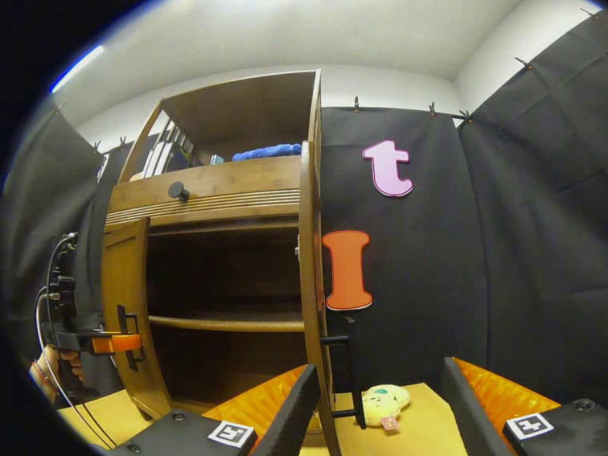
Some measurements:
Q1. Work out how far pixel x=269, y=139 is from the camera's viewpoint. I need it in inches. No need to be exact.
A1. 35 in

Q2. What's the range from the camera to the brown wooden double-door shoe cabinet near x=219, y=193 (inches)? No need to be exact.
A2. 20 in

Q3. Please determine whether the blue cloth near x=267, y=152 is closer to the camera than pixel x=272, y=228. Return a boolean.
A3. false

